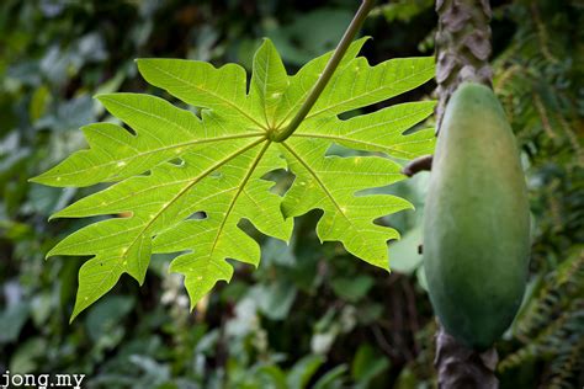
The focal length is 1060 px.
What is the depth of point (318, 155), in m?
1.259
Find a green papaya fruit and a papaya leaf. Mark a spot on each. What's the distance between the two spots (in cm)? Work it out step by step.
Green papaya fruit: pixel (476, 220), depth ≈ 89.9 cm
Papaya leaf: pixel (235, 164), depth ≈ 125.3 cm
Gap in the image plane ≈ 23.0 cm
Depth gap = 125.3 − 89.9 = 35.4 cm
Straight-line distance = √(gap in the image plane² + depth gap²) = √(23.0² + 35.4²) = 42.2 cm
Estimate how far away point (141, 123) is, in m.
1.209
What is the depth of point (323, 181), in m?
1.275
